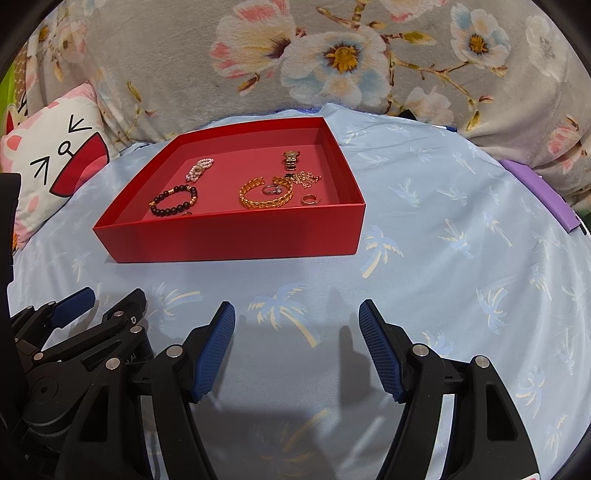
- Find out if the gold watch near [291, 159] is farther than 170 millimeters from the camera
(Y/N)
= Y
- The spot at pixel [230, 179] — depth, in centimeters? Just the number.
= 27.8
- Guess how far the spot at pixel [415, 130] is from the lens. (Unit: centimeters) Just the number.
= 32.8
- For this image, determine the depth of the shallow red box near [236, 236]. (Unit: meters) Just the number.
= 0.163
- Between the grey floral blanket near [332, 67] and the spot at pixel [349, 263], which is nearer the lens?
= spot at pixel [349, 263]
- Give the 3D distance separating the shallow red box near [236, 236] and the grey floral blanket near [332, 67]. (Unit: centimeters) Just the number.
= 40.5
